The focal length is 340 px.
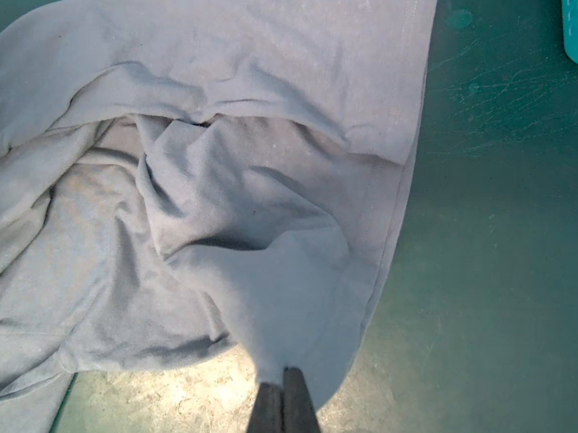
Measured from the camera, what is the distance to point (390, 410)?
0.255m

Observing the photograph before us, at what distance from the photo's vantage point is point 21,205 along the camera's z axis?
26.0cm

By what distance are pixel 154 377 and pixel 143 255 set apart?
9.1 cm

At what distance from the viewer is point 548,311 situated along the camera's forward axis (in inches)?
9.85

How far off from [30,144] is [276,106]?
0.677 feet

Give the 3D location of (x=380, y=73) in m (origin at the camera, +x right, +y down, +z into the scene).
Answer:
(0.065, -0.098, 0.243)

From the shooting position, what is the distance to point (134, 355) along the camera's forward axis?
0.847ft

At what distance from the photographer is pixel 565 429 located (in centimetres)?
24.6

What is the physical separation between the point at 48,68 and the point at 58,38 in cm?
2.5

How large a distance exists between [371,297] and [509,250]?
0.354 ft

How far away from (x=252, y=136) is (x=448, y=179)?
5.93 inches

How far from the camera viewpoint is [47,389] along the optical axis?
266mm

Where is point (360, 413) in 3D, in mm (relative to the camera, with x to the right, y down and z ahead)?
(51, 135, 256)

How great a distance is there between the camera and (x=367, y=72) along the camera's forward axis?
0.243m

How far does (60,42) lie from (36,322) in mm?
216

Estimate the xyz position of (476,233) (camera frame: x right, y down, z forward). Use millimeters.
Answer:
(138, 11, 256)

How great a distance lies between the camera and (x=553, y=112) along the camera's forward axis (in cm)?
25.6

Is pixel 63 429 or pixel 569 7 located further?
pixel 63 429

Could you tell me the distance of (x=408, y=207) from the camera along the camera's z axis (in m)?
0.260
